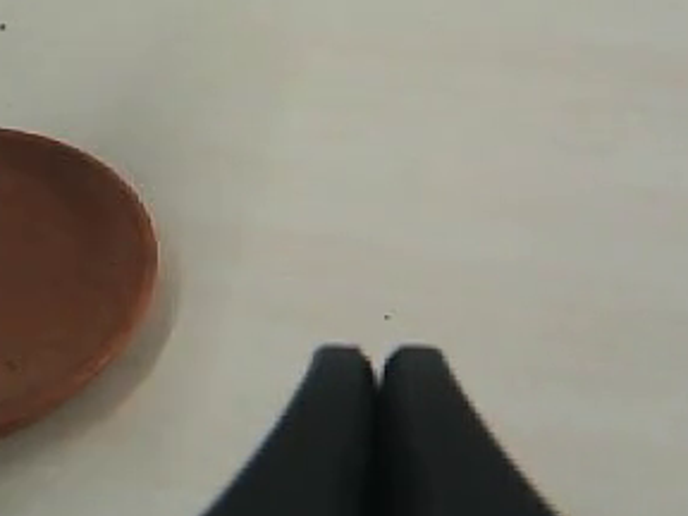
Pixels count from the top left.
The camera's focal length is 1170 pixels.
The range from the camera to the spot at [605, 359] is 38.8 cm.
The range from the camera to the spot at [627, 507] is 34.4 cm.
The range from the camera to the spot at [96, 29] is 52.4 cm.
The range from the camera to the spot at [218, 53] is 51.6 cm.
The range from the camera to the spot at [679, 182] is 46.6 cm.
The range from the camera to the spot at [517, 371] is 38.1 cm.
